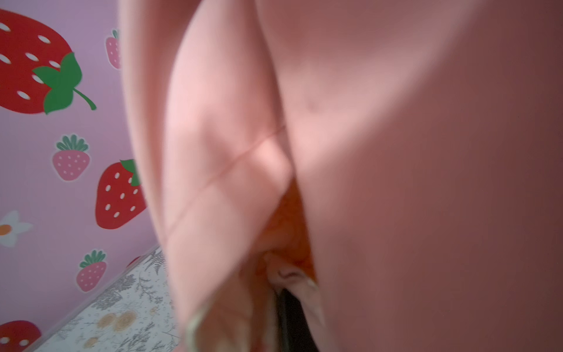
What's the distance from my viewpoint to the surface at (56, 175) in m? Leave out the unit. Answer: 0.425
Depth reading at the surface at (85, 33) in m? Leave out the unit. Answer: 0.446
Please tell me the depth of the surface at (154, 275) as seen from the camera. Answer in m. Leave out the unit. Answer: 0.515
what depth is the surface at (120, 226) at
Answer in m. Leave out the unit. Answer: 0.560
Any idea how far the surface at (56, 175) is from the surface at (154, 275) in m? Leave out the unit. Answer: 0.304
Depth to the surface at (66, 266), please. Answer in m. Leave out the unit. Answer: 0.453
distance camera the surface at (71, 320)
Answer in m. Leave out the unit. Answer: 0.418
